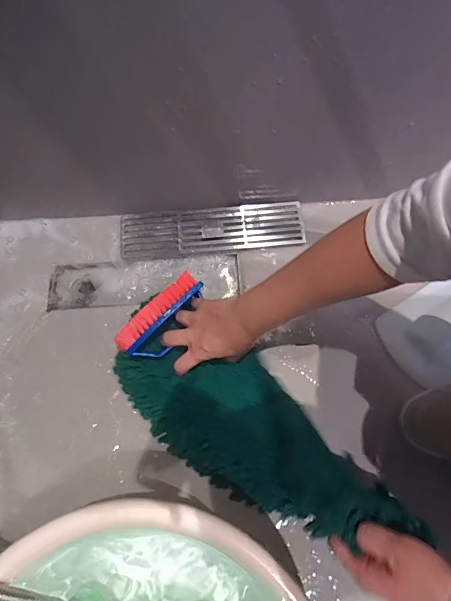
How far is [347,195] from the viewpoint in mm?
614

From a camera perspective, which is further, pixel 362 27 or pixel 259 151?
pixel 259 151

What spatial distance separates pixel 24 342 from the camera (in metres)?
0.557

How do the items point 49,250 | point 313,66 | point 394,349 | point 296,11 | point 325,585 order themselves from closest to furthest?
1. point 296,11
2. point 313,66
3. point 325,585
4. point 394,349
5. point 49,250

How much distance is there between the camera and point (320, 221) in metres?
0.623

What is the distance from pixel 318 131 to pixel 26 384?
53.4 cm

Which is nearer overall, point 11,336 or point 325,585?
point 325,585

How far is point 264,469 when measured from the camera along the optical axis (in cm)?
46.4

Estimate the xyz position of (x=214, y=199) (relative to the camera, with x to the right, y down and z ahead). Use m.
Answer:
(-0.017, -0.165, 0.611)

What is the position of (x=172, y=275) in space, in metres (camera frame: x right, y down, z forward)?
(-0.087, -0.041, 0.609)

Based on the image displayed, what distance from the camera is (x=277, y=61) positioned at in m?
0.398

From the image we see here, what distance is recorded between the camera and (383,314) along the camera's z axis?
563mm

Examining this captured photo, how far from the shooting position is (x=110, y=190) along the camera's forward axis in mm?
573

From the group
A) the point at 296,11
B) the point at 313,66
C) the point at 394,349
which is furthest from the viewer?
the point at 394,349

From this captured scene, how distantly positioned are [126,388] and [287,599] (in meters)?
0.309

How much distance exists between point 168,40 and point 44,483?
0.537 m

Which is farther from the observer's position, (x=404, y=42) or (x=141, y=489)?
(x=141, y=489)

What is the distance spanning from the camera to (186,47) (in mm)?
376

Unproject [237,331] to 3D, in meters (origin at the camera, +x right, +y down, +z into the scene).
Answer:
(0.015, 0.037, 0.445)

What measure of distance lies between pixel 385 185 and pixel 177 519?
21.26 inches

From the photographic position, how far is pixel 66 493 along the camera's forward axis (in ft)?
1.558

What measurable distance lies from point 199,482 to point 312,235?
40.7 cm

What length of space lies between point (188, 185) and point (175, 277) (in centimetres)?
14.6
